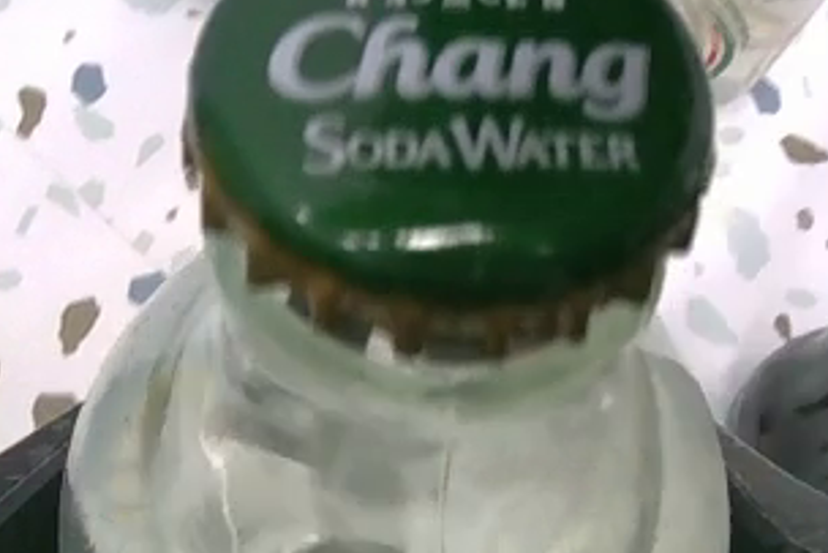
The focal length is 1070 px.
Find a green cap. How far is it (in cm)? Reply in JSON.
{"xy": [448, 126], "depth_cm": 5.7}
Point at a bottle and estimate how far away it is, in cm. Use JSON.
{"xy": [399, 488], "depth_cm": 8.1}
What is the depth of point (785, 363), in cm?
33.7
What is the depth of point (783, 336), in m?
0.377
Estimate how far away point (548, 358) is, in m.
0.061
